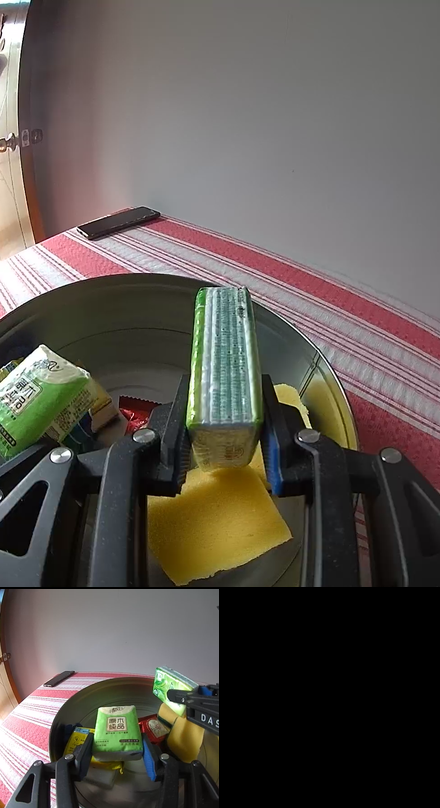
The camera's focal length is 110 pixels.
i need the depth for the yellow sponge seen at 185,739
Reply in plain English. About 10.9 centimetres from the camera.
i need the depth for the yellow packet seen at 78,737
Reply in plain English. About 12.0 centimetres from the camera.
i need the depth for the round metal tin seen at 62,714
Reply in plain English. About 14.9 centimetres from the camera.
